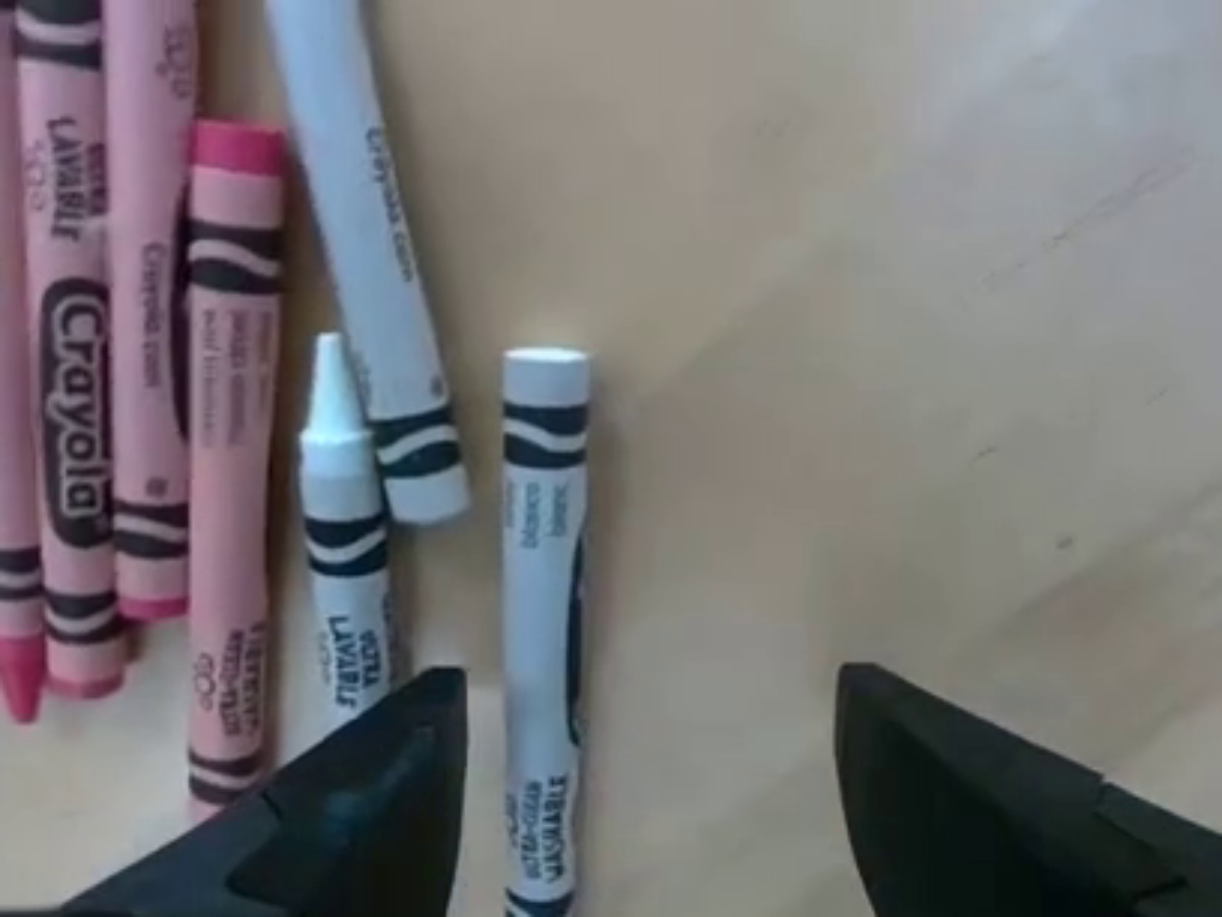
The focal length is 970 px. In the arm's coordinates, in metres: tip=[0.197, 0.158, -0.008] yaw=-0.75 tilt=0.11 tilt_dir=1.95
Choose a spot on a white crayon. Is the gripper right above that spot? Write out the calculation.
White crayon: pixel (549, 687)
Going straight down, the gripper lands at: (659, 693)
Offset right in the image ≈ -0.013 m
Offset up in the image ≈ 0.003 m
Image right, in the arm's axes = (cos(yaw), sin(yaw)) = (cos(-0.75), sin(-0.75)) = (0.732, -0.682)
Image up, in the arm's axes = (-sin(yaw), cos(yaw)) = (0.682, 0.732)
Move = offset right × image right + offset up × image up = -0.013 × (0.732, -0.682) + 0.003 × (0.682, 0.732) = (-0.007, 0.011) m
Target = tip + move = (0.197, 0.158) + (-0.007, 0.011) = (0.190, 0.169) m
Distance to move = √((-0.007)² + 0.011²) = 0.013 m
Lined up (within 0.02 m)? 0.013 < 0.02, so yes
